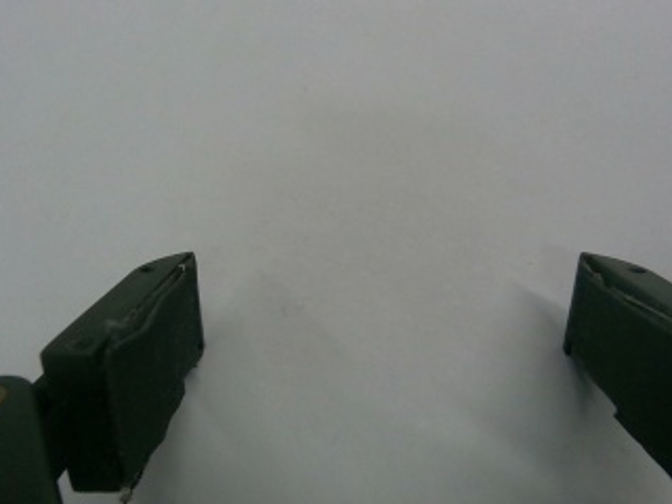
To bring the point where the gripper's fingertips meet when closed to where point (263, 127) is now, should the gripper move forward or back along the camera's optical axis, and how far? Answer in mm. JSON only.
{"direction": "forward", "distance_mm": 21}

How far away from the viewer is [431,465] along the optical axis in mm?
90

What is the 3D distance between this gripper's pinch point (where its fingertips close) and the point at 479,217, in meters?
0.032

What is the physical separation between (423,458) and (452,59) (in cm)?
11.9

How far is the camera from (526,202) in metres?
0.119

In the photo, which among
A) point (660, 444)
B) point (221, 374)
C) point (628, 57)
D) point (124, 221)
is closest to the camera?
point (660, 444)

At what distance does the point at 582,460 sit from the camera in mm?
89

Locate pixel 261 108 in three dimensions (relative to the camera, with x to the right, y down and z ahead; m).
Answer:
(-0.022, -0.043, 0.137)

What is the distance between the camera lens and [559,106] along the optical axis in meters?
0.135

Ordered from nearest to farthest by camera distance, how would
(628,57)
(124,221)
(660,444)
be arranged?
(660,444) → (124,221) → (628,57)

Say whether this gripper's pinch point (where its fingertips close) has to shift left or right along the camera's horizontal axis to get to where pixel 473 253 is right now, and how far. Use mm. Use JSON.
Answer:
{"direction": "right", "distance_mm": 23}

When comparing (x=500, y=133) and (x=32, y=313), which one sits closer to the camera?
(x=32, y=313)

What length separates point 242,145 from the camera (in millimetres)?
130

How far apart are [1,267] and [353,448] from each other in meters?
0.097

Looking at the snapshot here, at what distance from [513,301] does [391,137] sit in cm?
5.7

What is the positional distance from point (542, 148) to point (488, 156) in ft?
0.053

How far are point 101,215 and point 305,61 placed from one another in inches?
3.04

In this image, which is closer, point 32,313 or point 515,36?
point 32,313

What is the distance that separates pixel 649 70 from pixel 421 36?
0.074 meters

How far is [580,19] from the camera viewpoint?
15.5 centimetres

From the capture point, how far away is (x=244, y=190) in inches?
4.84

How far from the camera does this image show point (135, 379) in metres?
0.065

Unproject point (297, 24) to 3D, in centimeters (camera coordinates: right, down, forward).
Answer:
(-1.3, -7.8, 15.6)

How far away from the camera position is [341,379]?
98 millimetres

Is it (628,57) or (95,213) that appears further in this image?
(628,57)

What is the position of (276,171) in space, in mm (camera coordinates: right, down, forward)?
(-16, -22, 126)

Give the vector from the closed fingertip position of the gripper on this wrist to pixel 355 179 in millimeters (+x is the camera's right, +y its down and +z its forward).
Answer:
(-6, -28, 11)
